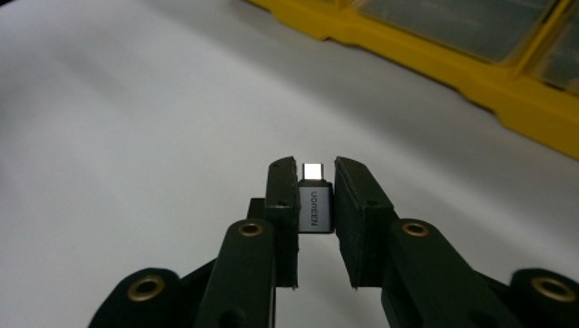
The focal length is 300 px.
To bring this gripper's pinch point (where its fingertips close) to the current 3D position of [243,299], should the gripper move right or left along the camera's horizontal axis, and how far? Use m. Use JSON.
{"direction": "left", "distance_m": 0.017}

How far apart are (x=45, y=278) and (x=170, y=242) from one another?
6.8 cm

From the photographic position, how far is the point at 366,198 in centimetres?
7.8

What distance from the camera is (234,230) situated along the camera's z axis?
0.071 meters

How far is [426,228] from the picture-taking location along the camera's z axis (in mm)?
70

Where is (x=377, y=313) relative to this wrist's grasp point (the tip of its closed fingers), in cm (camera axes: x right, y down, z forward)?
(3.0, 5.9, 1.6)

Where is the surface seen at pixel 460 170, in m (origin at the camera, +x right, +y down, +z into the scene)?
(0.094, 0.003, 0.162)

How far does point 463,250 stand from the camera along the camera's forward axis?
0.139 m

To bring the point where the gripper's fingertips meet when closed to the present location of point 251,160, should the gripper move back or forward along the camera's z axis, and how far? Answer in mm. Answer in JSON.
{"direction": "forward", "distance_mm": 70}

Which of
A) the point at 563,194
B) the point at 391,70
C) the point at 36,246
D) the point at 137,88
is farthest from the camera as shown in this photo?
the point at 137,88

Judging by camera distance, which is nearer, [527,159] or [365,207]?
[365,207]

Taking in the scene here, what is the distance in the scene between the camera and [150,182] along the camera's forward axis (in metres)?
0.182

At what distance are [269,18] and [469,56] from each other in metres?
0.166

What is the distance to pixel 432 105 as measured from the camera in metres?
0.188

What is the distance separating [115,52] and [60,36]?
3.10 inches

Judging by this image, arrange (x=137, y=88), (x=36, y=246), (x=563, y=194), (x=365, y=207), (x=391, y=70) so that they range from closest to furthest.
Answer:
(x=365, y=207) < (x=563, y=194) < (x=36, y=246) < (x=391, y=70) < (x=137, y=88)

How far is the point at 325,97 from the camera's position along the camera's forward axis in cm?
20.3

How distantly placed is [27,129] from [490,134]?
12.55 inches

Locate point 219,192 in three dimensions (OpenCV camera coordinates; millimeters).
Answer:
(-41, 16, 173)

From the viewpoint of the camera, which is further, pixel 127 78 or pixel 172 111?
pixel 127 78

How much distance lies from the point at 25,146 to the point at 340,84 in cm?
23.1

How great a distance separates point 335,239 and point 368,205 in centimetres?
8.0

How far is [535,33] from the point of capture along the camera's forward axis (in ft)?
0.473

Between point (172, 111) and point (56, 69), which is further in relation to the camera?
point (56, 69)

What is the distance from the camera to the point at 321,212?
96mm

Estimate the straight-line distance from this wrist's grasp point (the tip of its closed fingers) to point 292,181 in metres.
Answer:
0.023

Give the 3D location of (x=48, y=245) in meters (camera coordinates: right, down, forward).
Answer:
(-0.136, 0.046, 0.167)
